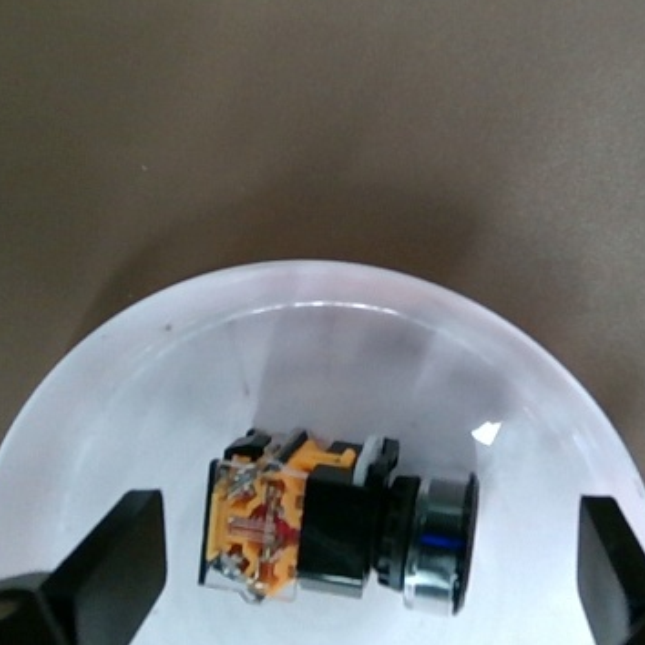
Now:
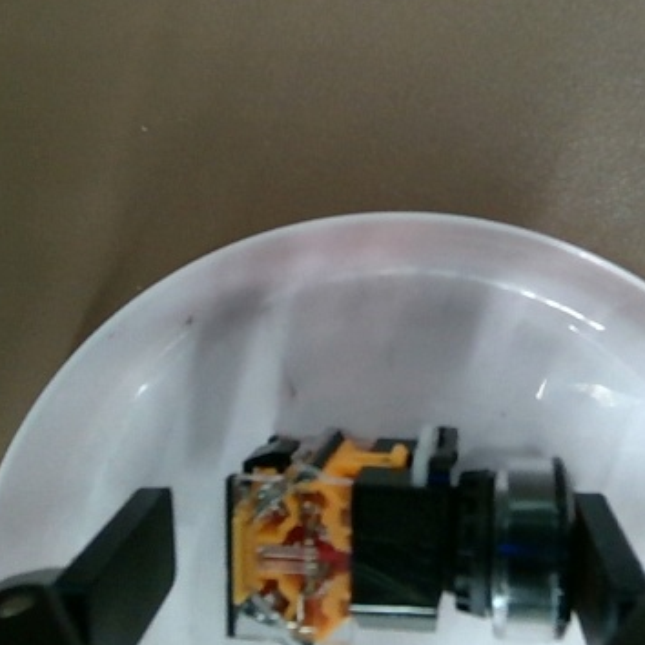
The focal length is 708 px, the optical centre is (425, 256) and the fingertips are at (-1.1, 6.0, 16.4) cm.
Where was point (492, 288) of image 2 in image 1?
[436, 333]
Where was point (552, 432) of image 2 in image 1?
[470, 452]
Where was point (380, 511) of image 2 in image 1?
[327, 501]
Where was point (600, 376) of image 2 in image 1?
[511, 413]
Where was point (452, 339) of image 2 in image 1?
[401, 368]
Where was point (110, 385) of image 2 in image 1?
[100, 374]
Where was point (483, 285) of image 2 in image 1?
[428, 329]
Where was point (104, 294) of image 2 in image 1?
[101, 299]
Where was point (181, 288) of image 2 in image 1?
[163, 303]
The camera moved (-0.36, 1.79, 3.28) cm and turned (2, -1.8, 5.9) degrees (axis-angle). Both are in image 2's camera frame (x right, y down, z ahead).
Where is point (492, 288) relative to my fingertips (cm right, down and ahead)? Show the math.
In image 1: (436, 333)
Lens distortion: small
With the camera's turn undone = (436, 333) rotated by (-2, 1.8, -5.9) degrees = (468, 355)
Shift in y = 355 - 288 = 67 px
Pixels from centre = 355 - 256 = 99 px
Depth = (focal length × move down - pixels from centre × move ahead) / shift = (708 × 1.79 - 99 × 3.28) / 67 = (1267.32 - 324.72) / 67 = 942.6 / 67 = 14.1 cm
Right of the camera = (x - centre x) × depth / focal length = (492 - 425) × 14.1 / 708 = 1.3 cm
Down from the camera = (y - centre y) × depth / focal length = (288 - 256) × 14.1 / 708 = 0.6 cm
From the fingertips = (right, down, depth) - fingertips = (1.3, 0.6, 14.1) - (-1.1, 6.0, 16.4) = (2.4, -5.4, -2.3) cm
Between the fingers? no
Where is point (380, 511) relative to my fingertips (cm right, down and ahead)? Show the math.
In image 1: (327, 501)
Lens distortion: small
With the camera's turn undone = (327, 501) rotated by (-2, 1.8, -5.9) degrees = (376, 536)
Shift in y = 536 - 511 = 25 px
Pixels from centre = 536 - 256 = 280 px
Depth = (focal length × move down - pixels from centre × move ahead) / shift = (708 × 1.79 - 280 × 3.28) / 25 = (1267.32 - 918.4) / 25 = 348.92 / 25 = 14.0 cm
Right of the camera = (x - centre x) × depth / focal length = (380 - 425) × 14.0 / 708 = -0.9 cm
Down from the camera = (y - centre y) × depth / focal length = (511 - 256) × 14.0 / 708 = 5.0 cm
From the fingertips = (right, down, depth) - fingertips = (-0.9, 5.0, 14.0) - (-1.1, 6.0, 16.4) = (0.2, -1.0, -2.4) cm
Between the fingers? maybe
